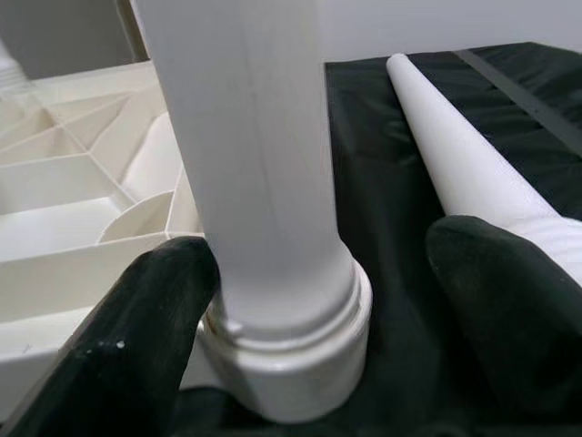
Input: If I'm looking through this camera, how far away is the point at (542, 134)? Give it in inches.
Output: Looks like 10.7 in.
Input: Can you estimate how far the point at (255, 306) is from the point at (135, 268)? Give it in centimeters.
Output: 2.9 cm
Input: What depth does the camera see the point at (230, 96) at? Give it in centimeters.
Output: 6.7 cm or so.
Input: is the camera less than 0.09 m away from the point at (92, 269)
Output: no
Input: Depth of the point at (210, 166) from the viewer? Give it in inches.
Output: Around 2.9 in.
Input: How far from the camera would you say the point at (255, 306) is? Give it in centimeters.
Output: It's 8.8 cm away.
